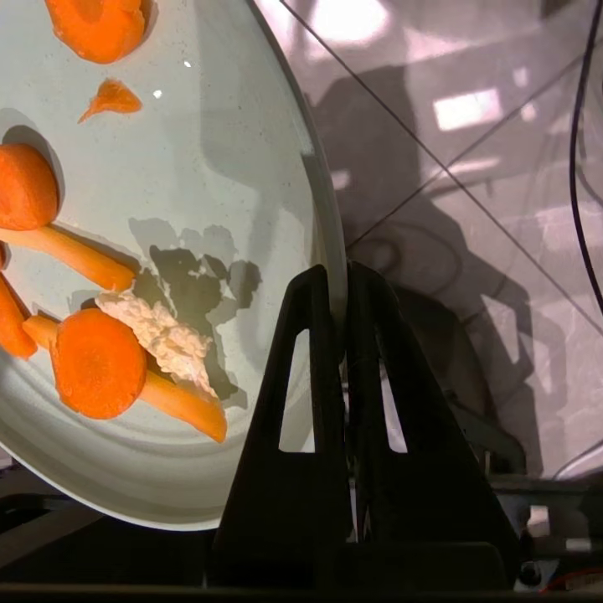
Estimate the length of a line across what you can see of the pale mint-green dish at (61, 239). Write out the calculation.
Real size ~ 14.4 cm
Endpoints: (61, 44), (61, 489)
Size in the image = 489 - 44 = 445 px
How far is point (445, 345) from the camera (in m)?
0.65
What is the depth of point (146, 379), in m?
0.17
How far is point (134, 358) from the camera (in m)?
0.17
